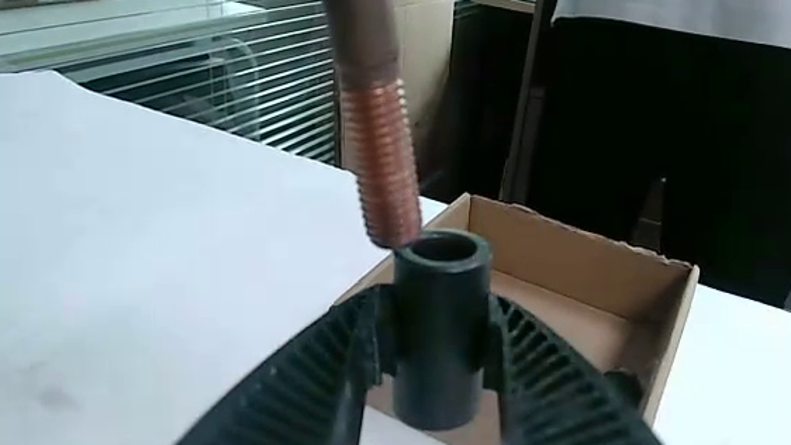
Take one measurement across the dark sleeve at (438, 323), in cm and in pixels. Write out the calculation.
True size ≈ 4.3 cm
Edges: (420, 430), (454, 230)
Size in the image = √((454 - 420)² + (430 - 230)²) = 203 px
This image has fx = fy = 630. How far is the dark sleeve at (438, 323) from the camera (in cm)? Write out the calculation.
Distance from the camera = focal length × true size / size in the image = 630 × 4.3 / 203 = 13.3 cm
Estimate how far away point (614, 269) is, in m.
0.400
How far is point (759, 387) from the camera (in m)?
0.367
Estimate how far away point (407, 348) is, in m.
0.129
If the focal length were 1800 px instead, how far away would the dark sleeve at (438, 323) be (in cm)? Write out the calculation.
Distance from the camera = focal length × true size / size in the image = 1800 × 4.3 / 203 = 38.1 cm
